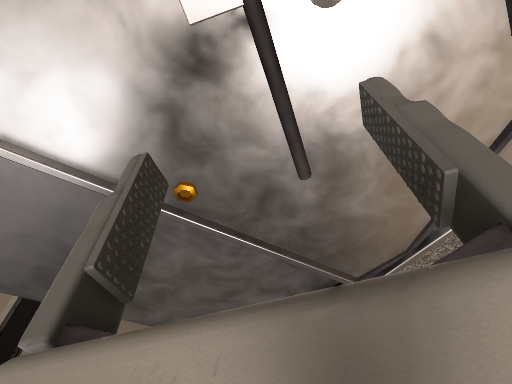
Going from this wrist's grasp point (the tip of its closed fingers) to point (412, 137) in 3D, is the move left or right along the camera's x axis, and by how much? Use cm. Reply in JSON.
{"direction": "right", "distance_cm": 4.8}

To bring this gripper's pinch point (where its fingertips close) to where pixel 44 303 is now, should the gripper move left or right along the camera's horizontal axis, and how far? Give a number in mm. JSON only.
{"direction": "left", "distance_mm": 60}

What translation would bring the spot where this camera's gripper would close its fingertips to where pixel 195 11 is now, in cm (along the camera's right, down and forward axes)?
(-4.2, -10.3, 6.6)

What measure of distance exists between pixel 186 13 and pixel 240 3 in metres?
0.04

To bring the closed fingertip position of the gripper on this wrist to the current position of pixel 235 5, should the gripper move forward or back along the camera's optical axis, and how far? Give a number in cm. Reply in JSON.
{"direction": "forward", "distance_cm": 6.5}

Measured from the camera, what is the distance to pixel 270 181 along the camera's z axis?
31.3cm

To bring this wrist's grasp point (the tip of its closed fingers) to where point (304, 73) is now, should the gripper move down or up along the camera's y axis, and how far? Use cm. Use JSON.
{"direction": "up", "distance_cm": 7.2}

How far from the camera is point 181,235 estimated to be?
38.8 centimetres

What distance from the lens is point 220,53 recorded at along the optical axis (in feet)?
0.76

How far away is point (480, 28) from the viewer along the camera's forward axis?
22.7 centimetres

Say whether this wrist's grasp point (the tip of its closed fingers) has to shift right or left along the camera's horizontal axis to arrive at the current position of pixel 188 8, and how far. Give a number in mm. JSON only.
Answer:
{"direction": "left", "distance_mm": 47}

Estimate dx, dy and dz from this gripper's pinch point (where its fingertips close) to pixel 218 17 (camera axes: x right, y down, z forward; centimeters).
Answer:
(-2.6, -10.2, 7.2)

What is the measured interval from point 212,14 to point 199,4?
11 millimetres

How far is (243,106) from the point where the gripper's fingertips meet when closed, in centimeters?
12.6

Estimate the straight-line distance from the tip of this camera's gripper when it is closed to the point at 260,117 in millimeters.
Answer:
129

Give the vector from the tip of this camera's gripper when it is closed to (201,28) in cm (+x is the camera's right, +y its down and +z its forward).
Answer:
(-4.0, -9.6, 7.6)

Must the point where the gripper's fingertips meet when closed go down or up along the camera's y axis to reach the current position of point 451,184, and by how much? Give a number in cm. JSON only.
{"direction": "down", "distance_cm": 2.4}

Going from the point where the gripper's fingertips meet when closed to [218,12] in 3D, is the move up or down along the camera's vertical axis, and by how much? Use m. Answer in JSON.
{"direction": "up", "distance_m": 0.103}

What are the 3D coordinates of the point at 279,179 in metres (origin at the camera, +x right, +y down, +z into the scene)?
(0.025, -0.013, 0.311)
